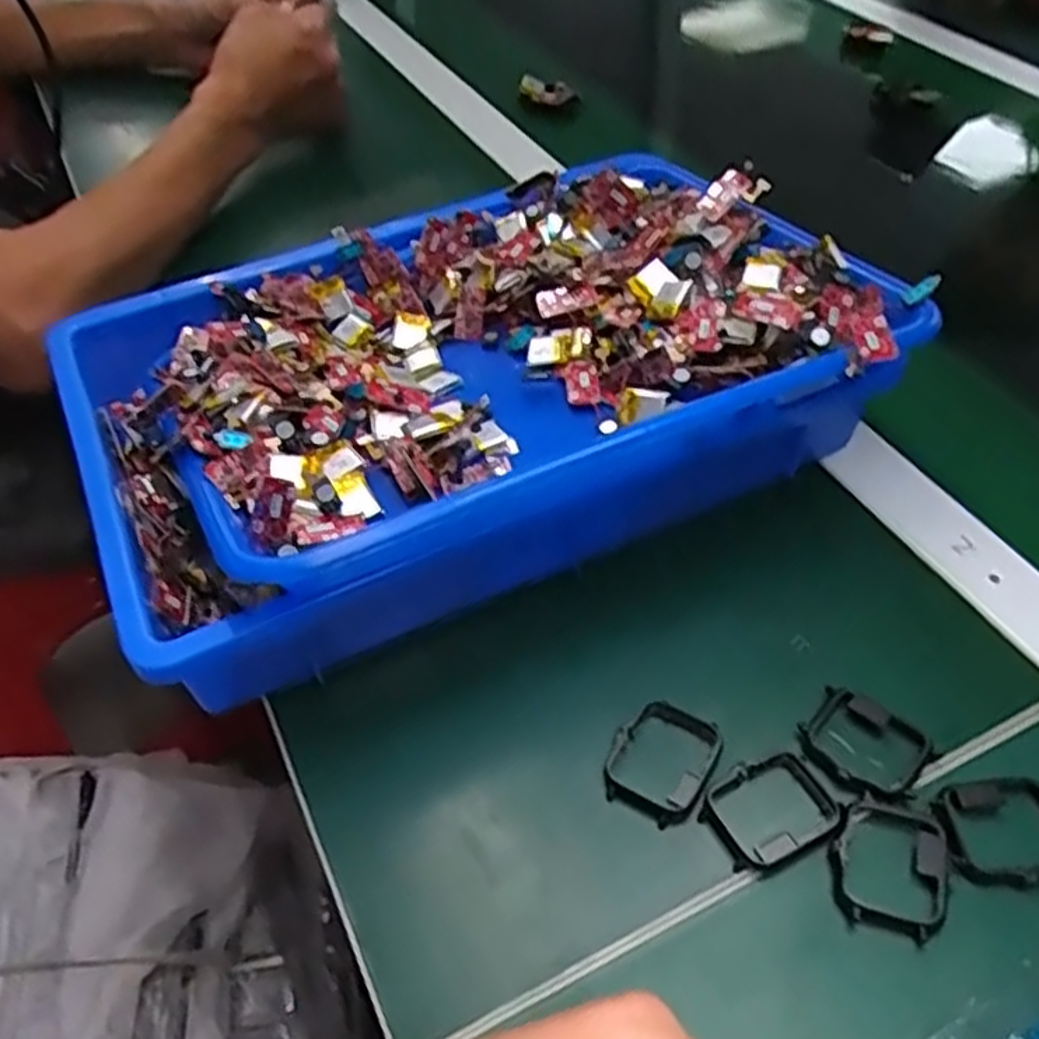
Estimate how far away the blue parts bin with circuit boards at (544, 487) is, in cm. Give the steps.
Opposite edges: (95, 549), (932, 302)
Physical size ≈ 44.5 cm
Size in pixels = √((932 - 95)² + (549 - 302)²) = 873 px
Focal length ≈ 930 px
Depth = focal length · physical size / size in pixels = 930 · 44.5 / 873 = 47.4 cm
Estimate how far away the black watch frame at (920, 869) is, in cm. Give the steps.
Opposite edges: (866, 796), (922, 944)
Physical size ≈ 5.6 cm
Size in pixels = √((922 - 866)² + (944 - 796)²) = 158 px
Depth = focal length · physical size / size in pixels = 930 · 5.6 / 158 = 33.0 cm
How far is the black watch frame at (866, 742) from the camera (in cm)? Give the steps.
Opposite edges: (813, 714), (915, 781)
Physical size ≈ 4.7 cm
Size in pixels = √((915 - 813)² + (781 - 714)²) = 122 px
Depth = focal length · physical size / size in pixels = 930 · 4.7 / 122 = 35.8 cm
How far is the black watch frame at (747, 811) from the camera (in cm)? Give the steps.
Opposite edges: (724, 846), (814, 777)
Physical size ≈ 4.2 cm
Size in pixels = √((814 - 724)² + (846 - 777)²) = 113 px
Depth = focal length · physical size / size in pixels = 930 · 4.2 / 113 = 34.6 cm
